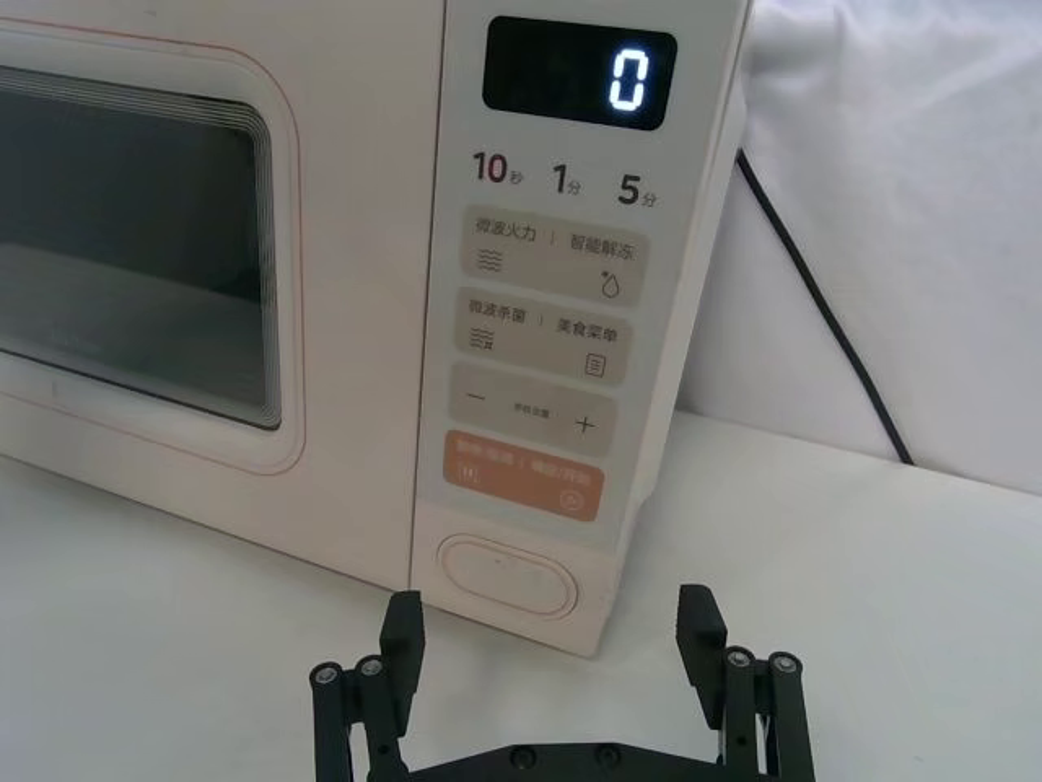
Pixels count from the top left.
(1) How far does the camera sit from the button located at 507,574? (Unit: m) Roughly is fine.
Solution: about 0.25 metres
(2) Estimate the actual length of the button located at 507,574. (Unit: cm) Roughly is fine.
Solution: about 6 centimetres
